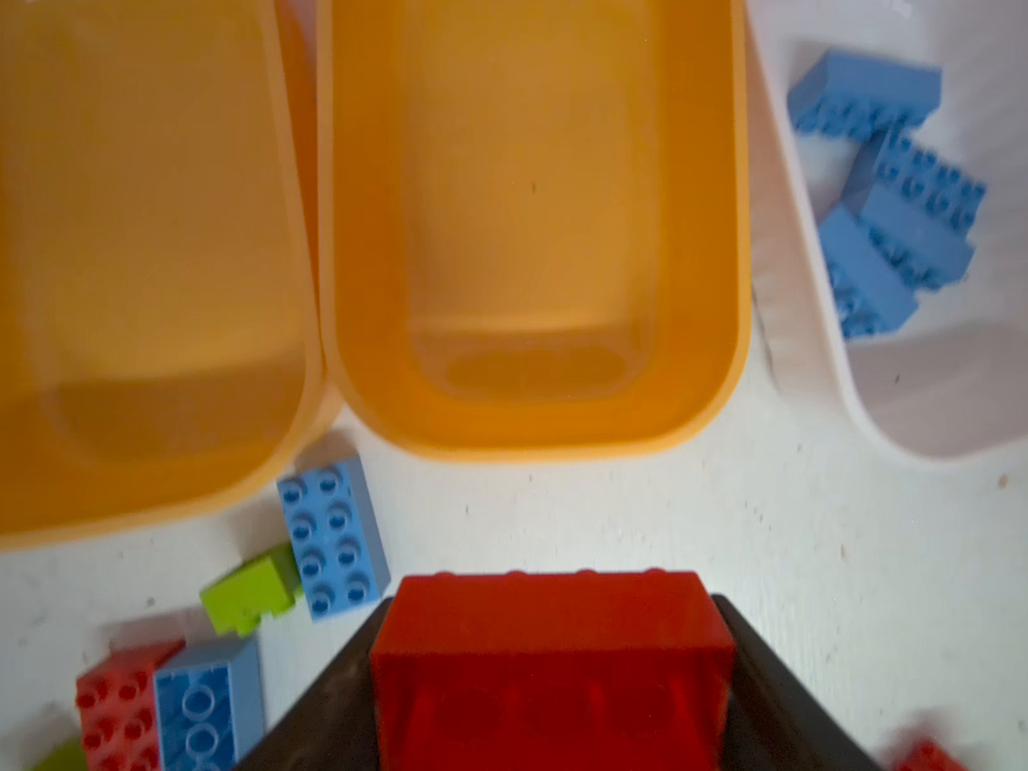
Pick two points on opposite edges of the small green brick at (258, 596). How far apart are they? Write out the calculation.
True span ≈ 2.3 cm
Edges: (240, 566), (269, 614)
Span in the image = √((269 − 240)² + (614 − 566)²) = 56 px
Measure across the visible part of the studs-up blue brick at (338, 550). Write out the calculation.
True span ≈ 6.1 cm
Edges: (317, 469), (353, 607)
Span in the image = √((353 − 317)² + (607 − 469)²) = 143 px
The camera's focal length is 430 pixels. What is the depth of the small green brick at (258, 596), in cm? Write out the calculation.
Distance = focal length × true span ÷ span in the image = 430 × 2.3 ÷ 56 = 17.7 cm
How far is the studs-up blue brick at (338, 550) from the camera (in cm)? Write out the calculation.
Distance = focal length × true span ÷ span in the image = 430 × 6.1 ÷ 143 = 18.3 cm
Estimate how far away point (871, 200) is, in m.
0.21
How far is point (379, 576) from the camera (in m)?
0.21
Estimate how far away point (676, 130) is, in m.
0.22
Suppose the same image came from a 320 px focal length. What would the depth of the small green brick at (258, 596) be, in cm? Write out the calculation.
Distance = focal length × true span ÷ span in the image = 320 × 2.3 ÷ 56 = 13.1 cm
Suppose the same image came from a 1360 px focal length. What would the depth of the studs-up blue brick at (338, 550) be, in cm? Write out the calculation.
Distance = focal length × true span ÷ span in the image = 1360 × 6.1 ÷ 143 = 58.0 cm
